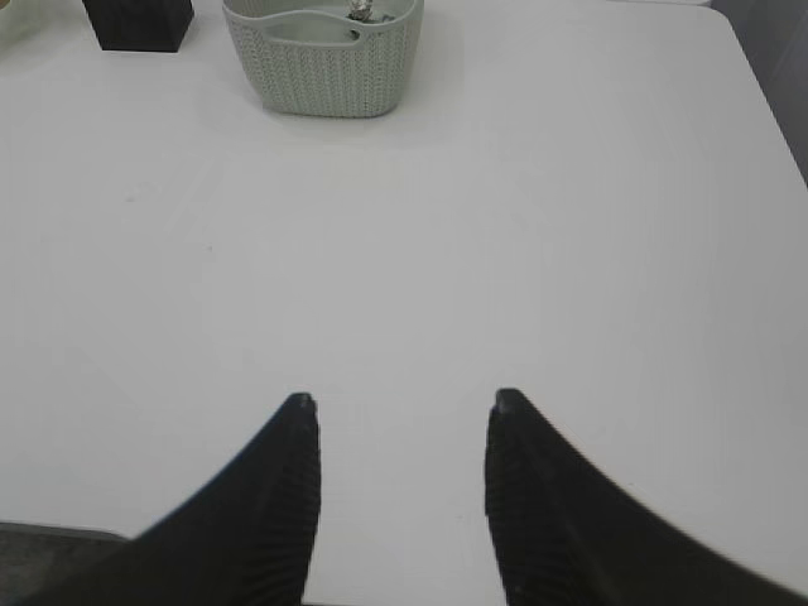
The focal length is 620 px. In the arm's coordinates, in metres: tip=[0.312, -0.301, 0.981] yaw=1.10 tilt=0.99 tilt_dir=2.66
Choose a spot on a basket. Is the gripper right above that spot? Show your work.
Basket: at (325, 73)
Spot straight below the gripper: (386, 571)
Gap right in the image ≈ -0.047 m
Gap up in the image ≈ 0.351 m
Image right, in the arm's axes = (cos(yaw), sin(yaw)) = (cos(1.10), sin(1.10)) = (0.454, 0.891)
Image up, in the arm's axes = (-sin(yaw), cos(yaw)) = (-0.891, 0.454)
Move = gap right · image right + gap up · image up = -0.047 · (0.454, 0.891) + 0.351 · (-0.891, 0.454) = (-0.334, 0.117) m
Goal = tip + move = (0.312, -0.301) + (-0.334, 0.117) = (-0.022, -0.184) m
Distance to move = √((-0.334)² + 0.117²) = 0.354 m
Lined up (within 0.02 m)? 0.354 ≥ 0.02, so no
